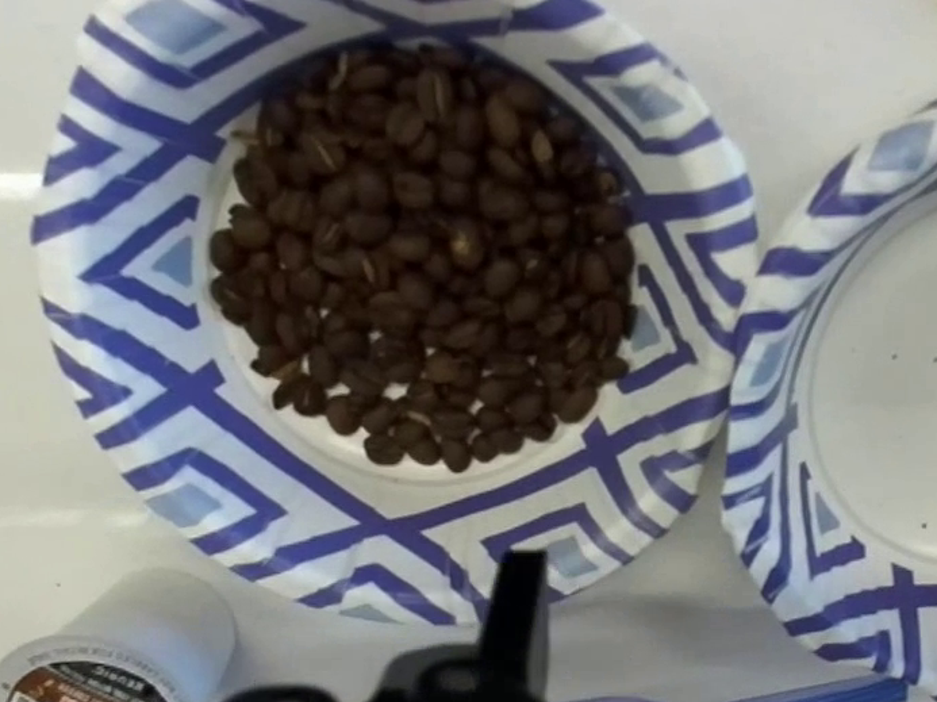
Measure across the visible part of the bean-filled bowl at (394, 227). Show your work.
Actual size: about 14.2 cm
Edges: (45, 311), (734, 311)
Apparent size = 734 - 45 = 689 px
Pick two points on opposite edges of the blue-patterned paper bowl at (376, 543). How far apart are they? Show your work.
Actual size: about 14.2 cm
Edges: (46, 311), (733, 311)
Apparent size = 733 - 46 = 687 px
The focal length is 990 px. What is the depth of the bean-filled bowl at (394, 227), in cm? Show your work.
Depth = focal length * actual size / apparent size = 990 * 14.2 / 689 = 20.4 cm
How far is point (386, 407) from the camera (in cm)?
24.7
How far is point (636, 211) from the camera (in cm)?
22.5
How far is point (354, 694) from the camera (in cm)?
28.8
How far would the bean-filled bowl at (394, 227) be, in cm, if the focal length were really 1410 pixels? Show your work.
Depth = focal length * actual size / apparent size = 1410 * 14.2 / 689 = 29.1 cm
